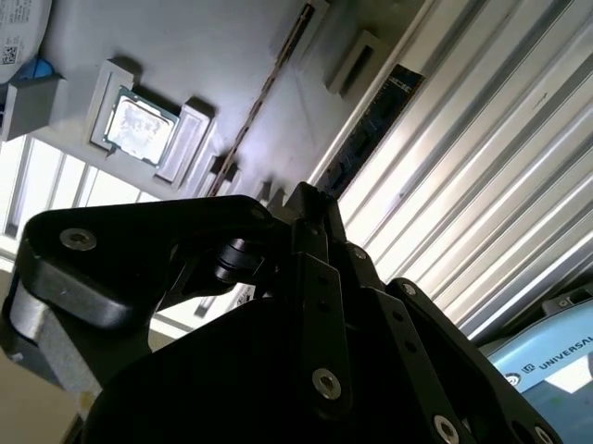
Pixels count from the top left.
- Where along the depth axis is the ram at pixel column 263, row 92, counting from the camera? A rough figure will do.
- 9 inches
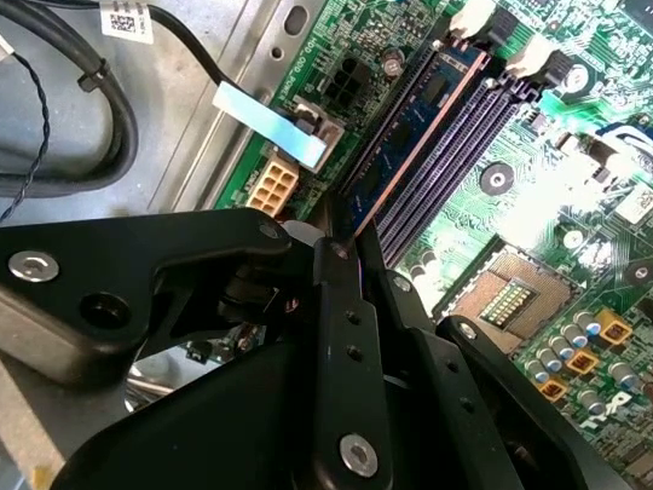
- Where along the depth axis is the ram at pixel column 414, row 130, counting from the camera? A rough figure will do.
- 5 inches
